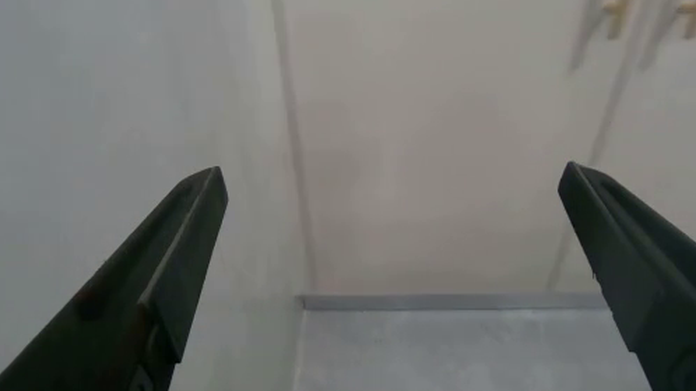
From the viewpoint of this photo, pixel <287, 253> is 64.9 centimeters away.
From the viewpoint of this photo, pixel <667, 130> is 54.7 centimeters away.
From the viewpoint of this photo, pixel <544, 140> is 55.3 centimeters away.
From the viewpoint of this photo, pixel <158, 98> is 26.2 centimeters away.
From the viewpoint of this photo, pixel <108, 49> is 21.5 centimeters away.
